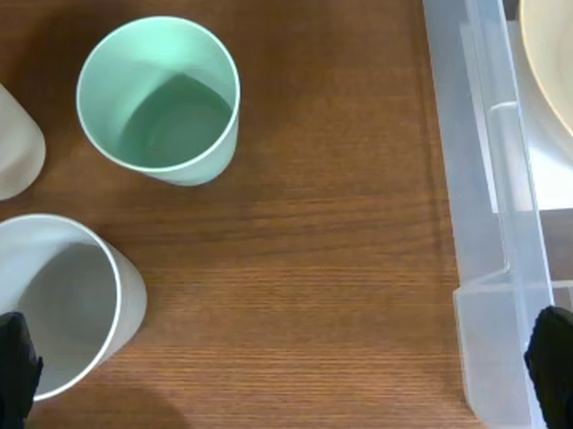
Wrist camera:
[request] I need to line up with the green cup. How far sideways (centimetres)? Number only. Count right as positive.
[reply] -7.5
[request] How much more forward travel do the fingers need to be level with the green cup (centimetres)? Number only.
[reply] 22.2
